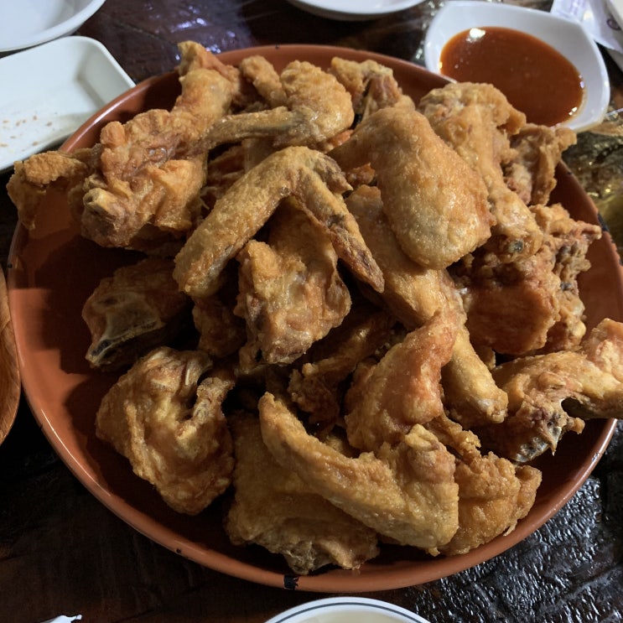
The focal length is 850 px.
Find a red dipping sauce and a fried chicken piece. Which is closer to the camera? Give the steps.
Red dipping sauce: at (516, 71), depth ≈ 50.2 cm
Fried chicken piece: at (422, 305), depth ≈ 33.1 cm
Depths: 33.1 < 50.2
Closer to the camera: fried chicken piece
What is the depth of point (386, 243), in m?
0.34
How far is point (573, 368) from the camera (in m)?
0.34
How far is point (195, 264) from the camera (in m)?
0.32
